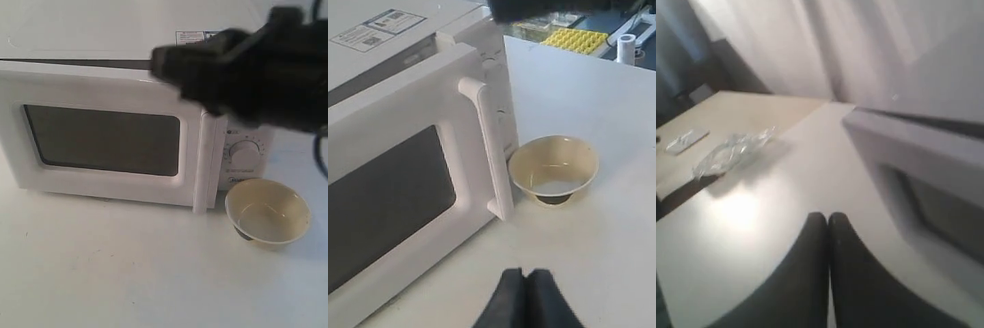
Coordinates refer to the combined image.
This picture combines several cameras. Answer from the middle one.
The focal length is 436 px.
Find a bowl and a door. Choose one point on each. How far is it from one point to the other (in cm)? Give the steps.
Bowl: pixel (553, 168), depth ≈ 66.7 cm
Door: pixel (354, 141), depth ≈ 39.1 cm
Gap across the image ≈ 19.9 cm
Depth gap = 66.7 - 39.1 = 27.6 cm
Straight-line distance = √(gap across the image² + depth gap²) = √(19.9² + 27.6²) = 34.0 cm
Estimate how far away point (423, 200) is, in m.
0.51
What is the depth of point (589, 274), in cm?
53.5
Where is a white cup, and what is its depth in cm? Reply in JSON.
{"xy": [626, 48], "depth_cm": 209.1}
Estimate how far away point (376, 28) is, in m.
0.52
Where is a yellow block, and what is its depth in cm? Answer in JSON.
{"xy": [575, 39], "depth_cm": 278.0}
